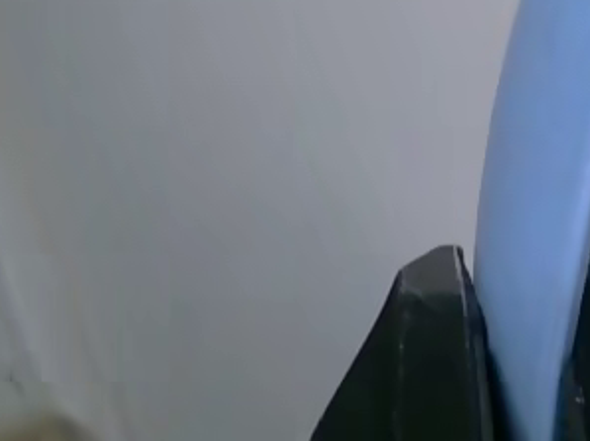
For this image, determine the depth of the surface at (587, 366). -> 2.4 inches.
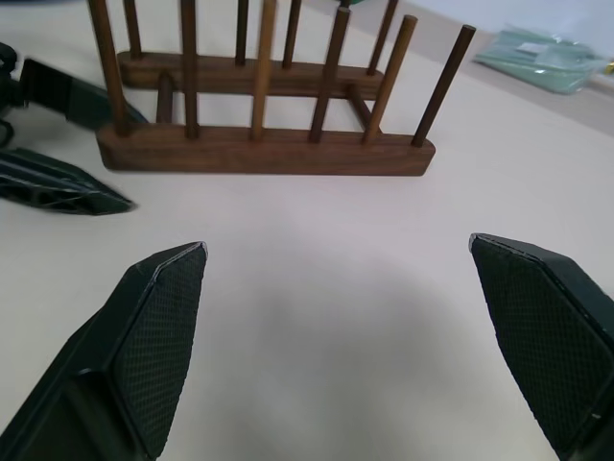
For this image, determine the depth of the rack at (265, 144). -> 9.0 inches.
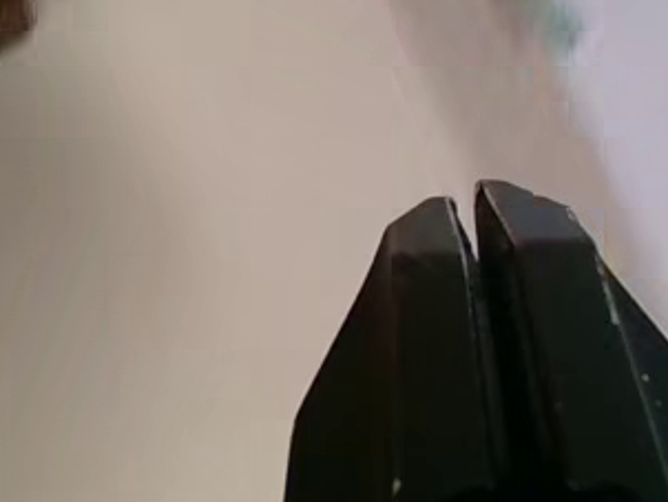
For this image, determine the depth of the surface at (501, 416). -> 2.6 inches.
